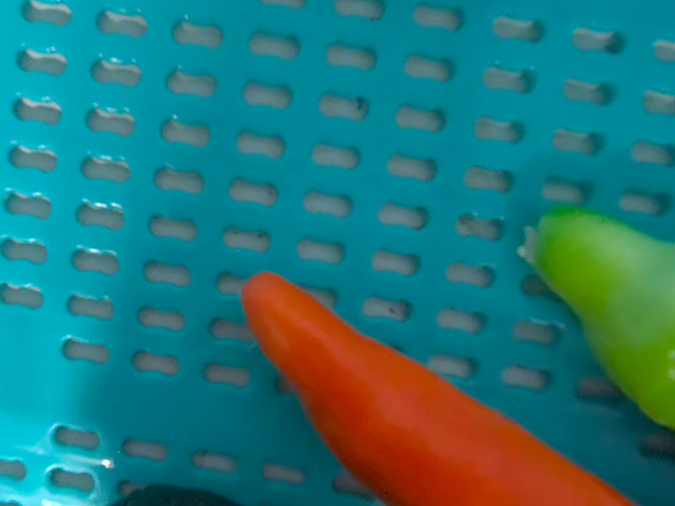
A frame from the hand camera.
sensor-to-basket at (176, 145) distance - 113 millimetres
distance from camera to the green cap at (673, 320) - 109 millimetres
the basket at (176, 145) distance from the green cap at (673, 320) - 92 millimetres
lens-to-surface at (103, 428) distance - 114 millimetres
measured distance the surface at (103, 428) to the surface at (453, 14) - 107 millimetres
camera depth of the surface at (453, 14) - 122 millimetres
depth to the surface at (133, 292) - 113 millimetres
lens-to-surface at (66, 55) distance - 107 millimetres
